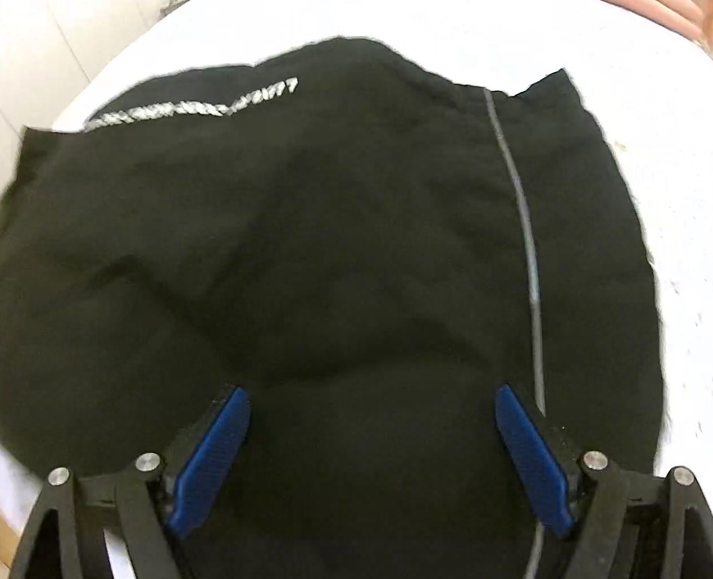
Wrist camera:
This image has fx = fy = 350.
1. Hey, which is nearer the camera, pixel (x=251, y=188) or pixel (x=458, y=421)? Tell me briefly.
Pixel (x=458, y=421) is the nearer one.
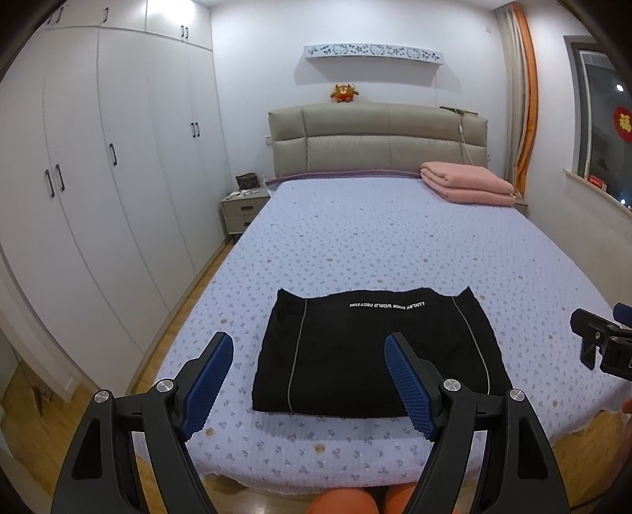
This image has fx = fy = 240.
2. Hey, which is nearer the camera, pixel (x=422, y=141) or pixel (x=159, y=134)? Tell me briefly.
Pixel (x=159, y=134) is the nearer one.
